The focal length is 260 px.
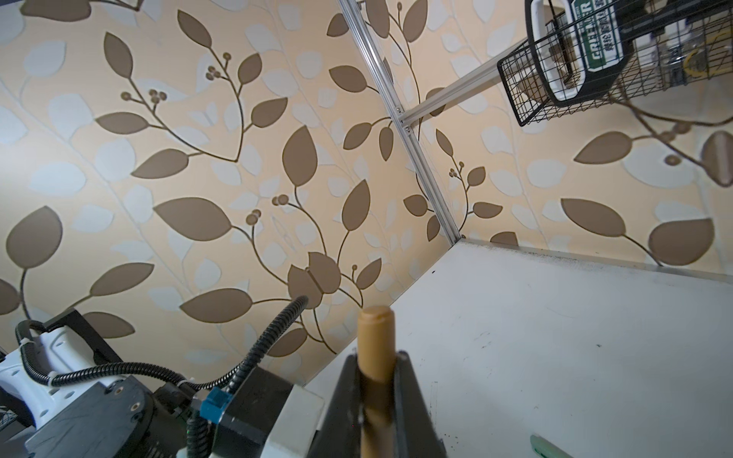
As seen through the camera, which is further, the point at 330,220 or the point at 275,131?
the point at 330,220

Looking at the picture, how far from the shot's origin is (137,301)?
57.5 cm

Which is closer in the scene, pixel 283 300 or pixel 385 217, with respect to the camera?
pixel 283 300

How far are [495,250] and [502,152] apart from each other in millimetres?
262

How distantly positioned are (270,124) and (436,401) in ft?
2.29

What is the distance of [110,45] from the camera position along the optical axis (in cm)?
53.5

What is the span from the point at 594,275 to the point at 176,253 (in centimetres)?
89.9

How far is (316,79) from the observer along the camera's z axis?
72.0 centimetres

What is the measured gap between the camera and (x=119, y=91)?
1.789ft

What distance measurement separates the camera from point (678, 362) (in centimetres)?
33.1

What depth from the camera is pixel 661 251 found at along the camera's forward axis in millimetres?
452

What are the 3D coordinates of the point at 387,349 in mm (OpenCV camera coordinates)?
(4, 37, 79)

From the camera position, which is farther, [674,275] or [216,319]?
[216,319]

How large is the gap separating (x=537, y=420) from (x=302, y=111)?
77.6 centimetres

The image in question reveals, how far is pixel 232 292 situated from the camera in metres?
0.65

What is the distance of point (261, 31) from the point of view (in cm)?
65.6

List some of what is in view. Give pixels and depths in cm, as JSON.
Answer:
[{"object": "tan cap", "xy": [376, 333], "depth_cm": 7.7}]

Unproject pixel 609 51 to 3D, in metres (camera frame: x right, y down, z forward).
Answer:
(0.235, -0.162, 0.258)
